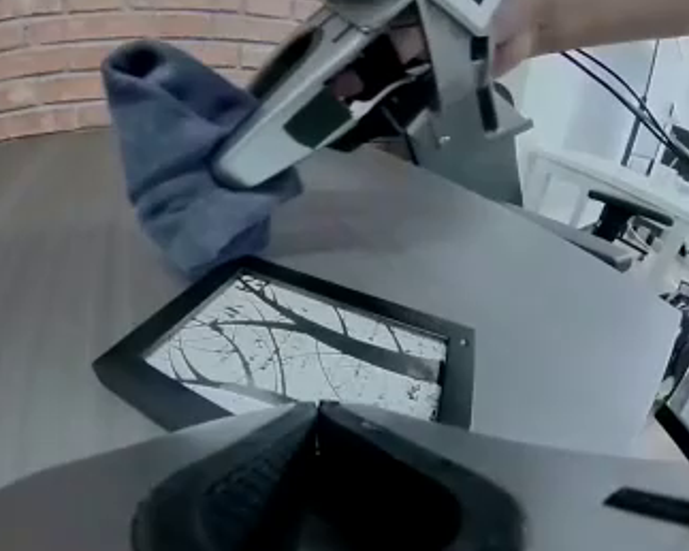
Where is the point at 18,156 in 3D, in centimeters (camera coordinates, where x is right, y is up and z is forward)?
(-51.5, 18.0, 34.2)

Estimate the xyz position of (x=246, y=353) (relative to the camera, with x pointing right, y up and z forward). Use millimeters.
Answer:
(-45, -36, 143)

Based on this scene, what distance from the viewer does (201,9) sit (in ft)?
1.62

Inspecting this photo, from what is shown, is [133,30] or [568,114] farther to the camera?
[568,114]

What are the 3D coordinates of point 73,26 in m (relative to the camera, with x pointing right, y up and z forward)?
(-0.503, 0.465, 0.379)

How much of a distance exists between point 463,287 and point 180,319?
18.9 cm

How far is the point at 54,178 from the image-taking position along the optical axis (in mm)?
293

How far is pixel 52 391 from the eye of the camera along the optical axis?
0.11 meters

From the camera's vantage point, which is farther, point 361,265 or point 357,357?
point 361,265

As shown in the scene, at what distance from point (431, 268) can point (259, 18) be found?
2.255ft

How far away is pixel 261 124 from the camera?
132 mm

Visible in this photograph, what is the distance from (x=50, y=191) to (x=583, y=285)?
1.796 feet

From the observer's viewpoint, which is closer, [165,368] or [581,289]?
[165,368]

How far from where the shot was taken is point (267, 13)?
568 mm

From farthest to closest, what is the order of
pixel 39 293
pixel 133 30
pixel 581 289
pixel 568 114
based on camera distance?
pixel 568 114 → pixel 133 30 → pixel 581 289 → pixel 39 293

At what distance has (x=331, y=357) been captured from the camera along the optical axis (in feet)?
0.49

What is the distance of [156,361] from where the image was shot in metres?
0.13

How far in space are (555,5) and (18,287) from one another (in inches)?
14.14

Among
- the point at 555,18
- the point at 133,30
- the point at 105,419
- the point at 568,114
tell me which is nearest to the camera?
the point at 105,419

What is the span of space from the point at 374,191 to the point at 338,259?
171mm

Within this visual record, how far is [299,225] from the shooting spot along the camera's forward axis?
275mm

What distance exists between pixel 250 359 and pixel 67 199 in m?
0.29

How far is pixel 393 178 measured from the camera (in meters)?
0.43
